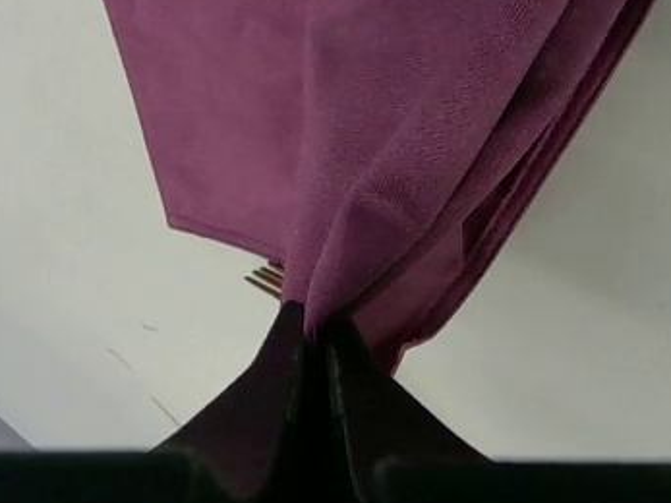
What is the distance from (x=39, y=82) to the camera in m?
0.344

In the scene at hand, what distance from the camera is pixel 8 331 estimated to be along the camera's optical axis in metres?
0.530

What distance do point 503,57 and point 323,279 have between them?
0.200ft

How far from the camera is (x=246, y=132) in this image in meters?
0.277

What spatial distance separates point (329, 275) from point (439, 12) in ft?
0.250

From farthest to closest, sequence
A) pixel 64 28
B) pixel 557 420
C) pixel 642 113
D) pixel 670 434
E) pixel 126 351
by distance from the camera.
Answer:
pixel 126 351 → pixel 64 28 → pixel 557 420 → pixel 670 434 → pixel 642 113

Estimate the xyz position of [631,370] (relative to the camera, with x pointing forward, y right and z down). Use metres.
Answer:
(0.224, 0.087, 0.035)

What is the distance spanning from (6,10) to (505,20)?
0.839 feet

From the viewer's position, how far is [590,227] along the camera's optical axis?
0.208m

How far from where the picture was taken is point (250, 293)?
323mm

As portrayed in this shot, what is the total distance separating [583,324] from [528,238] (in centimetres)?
3.1

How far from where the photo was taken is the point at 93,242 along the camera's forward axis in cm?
38.8

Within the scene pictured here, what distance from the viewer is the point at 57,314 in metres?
0.463

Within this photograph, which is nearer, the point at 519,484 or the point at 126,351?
the point at 519,484

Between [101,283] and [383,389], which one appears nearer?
[383,389]

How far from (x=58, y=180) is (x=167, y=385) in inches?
4.91

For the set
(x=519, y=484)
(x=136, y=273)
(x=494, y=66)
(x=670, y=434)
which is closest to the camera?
(x=519, y=484)

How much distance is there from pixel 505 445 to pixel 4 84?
0.930ft

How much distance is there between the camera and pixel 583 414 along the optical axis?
0.244 m

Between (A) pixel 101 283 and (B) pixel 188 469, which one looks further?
(A) pixel 101 283

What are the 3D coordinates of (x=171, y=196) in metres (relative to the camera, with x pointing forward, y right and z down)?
(0.323, -0.070, -0.024)

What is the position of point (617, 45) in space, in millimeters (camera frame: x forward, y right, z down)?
(176, 66, -48)

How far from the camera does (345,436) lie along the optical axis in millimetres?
85
